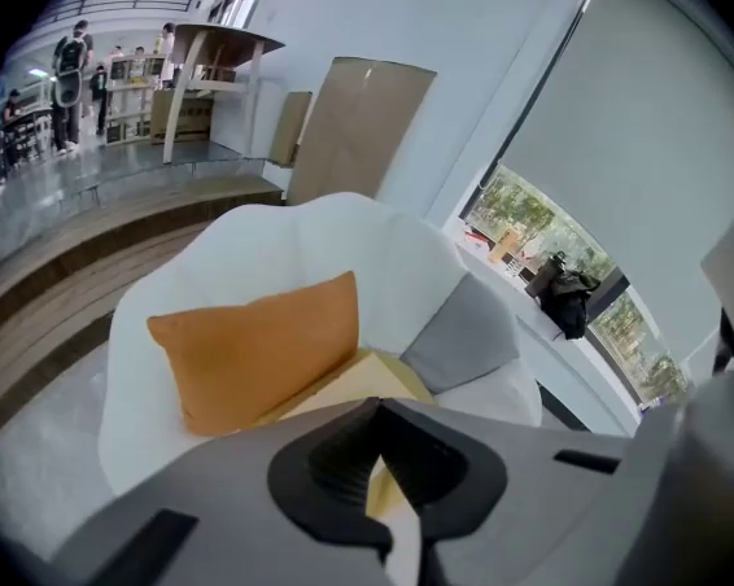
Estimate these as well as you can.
Am I right that the spot at (536,281) is closer to the camera than the spot at (486,209), or not? (Y/N) Y.
How far back from the lens is the spot at (496,402)? 33.6 cm.
Does the spot at (361,259) or the spot at (475,153) sit farther from the camera? The spot at (475,153).
What's the range from the camera to the spot at (266,208)? 42.3 cm.
What depth would a depth sensor at the camera report for the spot at (463,256)? 80.2 cm.
